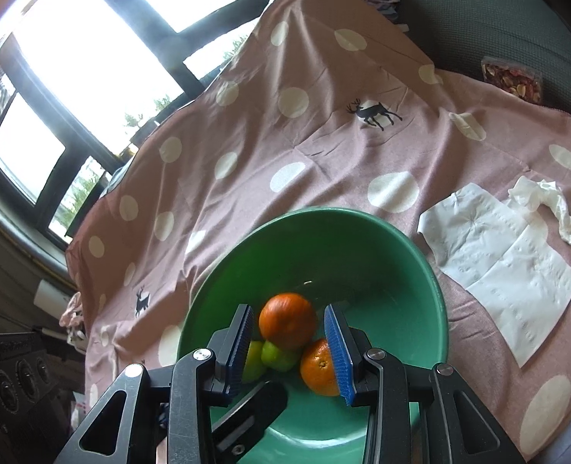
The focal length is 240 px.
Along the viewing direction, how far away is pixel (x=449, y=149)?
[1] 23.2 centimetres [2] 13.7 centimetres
1

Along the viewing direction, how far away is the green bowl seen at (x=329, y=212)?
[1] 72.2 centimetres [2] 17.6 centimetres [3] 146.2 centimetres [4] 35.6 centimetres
2

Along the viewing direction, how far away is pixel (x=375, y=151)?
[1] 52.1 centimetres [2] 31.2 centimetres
2

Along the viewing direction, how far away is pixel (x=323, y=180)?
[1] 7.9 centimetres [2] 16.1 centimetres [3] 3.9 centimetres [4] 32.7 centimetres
4

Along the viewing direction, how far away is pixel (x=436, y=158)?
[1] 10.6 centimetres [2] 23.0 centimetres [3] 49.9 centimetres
2

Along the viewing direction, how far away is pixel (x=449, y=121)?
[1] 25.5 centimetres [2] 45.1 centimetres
1

